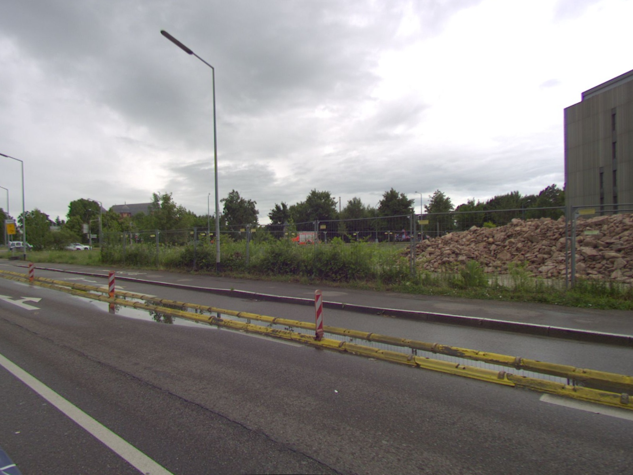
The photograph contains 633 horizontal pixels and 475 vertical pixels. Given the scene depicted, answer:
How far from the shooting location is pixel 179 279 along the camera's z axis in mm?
15240

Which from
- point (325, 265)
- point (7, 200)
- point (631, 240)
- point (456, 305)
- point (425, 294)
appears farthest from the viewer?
point (7, 200)

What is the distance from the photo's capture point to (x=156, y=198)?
31.5 metres

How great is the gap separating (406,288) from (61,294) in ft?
33.8

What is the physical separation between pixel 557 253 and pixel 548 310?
8040 millimetres

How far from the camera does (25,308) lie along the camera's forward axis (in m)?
8.83

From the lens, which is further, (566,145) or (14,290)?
(566,145)

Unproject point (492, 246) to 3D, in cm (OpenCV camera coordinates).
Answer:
(788, 38, 1840)

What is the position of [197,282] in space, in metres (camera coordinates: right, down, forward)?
(-4.38, 1.62, 14.25)

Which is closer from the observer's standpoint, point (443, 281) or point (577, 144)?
point (443, 281)

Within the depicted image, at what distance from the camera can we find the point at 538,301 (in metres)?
8.69

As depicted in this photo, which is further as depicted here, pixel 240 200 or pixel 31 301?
pixel 240 200

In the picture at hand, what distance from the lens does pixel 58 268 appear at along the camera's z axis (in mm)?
22745

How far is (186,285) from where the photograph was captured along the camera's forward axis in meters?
13.5

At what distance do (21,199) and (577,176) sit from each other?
80.6 metres

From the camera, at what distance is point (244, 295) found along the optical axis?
11.2 metres

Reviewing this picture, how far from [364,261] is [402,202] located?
6411 centimetres

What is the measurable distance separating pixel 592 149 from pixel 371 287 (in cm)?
7370

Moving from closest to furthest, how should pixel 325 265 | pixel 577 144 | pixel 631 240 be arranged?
pixel 325 265, pixel 631 240, pixel 577 144

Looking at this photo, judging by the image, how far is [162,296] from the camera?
11453mm

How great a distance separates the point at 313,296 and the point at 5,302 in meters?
8.09

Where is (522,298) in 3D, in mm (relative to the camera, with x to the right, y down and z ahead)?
(4450, 1286, 8935)

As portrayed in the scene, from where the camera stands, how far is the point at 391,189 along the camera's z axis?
245ft
